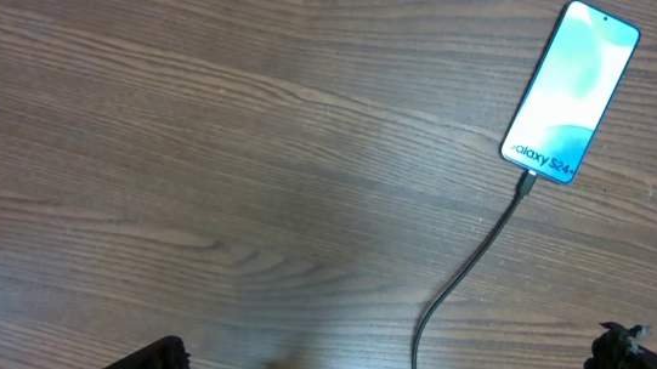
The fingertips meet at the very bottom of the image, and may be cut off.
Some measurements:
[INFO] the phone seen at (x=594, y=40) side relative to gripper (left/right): Right
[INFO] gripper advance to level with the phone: 33 cm
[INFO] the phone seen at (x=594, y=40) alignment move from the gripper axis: 20 cm to the right, 6 cm up
